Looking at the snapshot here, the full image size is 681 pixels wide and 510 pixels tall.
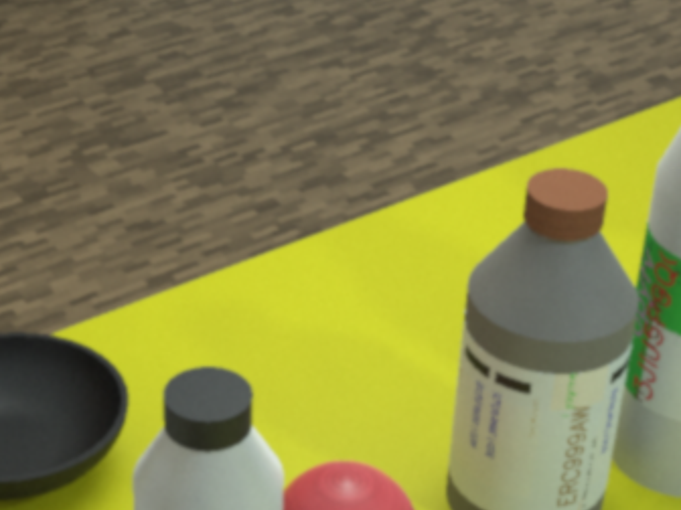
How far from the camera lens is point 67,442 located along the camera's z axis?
0.73 metres

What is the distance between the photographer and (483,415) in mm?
668

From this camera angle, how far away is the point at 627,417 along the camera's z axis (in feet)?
2.37

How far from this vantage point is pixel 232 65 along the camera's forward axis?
243.5 cm

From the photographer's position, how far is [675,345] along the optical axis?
2.251 feet

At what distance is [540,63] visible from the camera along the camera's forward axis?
248.1 cm

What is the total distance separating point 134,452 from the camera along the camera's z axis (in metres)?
0.73

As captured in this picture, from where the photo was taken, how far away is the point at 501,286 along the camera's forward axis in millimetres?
645

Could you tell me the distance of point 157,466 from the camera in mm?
580
